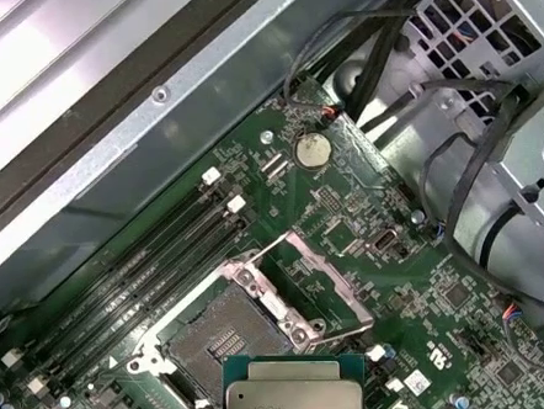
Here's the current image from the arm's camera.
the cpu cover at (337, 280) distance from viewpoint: 0.28 m.
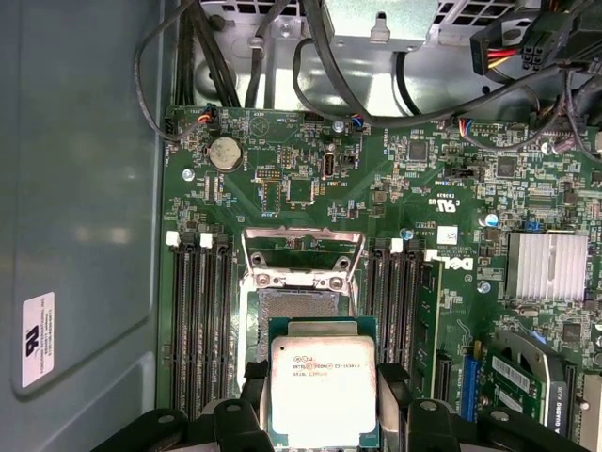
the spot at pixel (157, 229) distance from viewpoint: 0.24 m.
